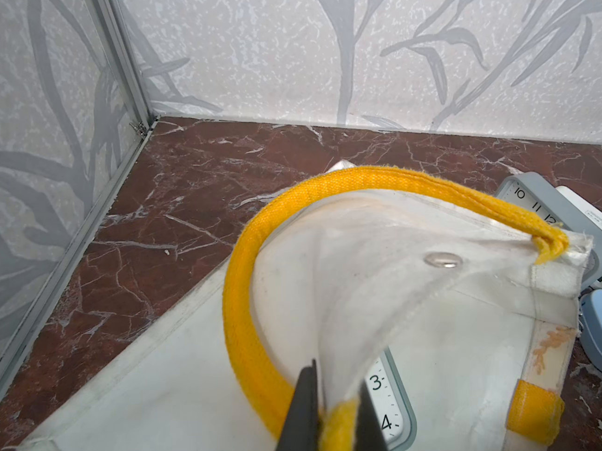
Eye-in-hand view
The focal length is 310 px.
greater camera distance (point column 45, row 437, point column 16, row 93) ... Point column 16, row 93.
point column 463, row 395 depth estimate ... 28.1 centimetres.
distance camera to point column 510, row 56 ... 53.2 centimetres.
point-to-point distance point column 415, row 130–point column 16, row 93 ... 62.3 centimetres.
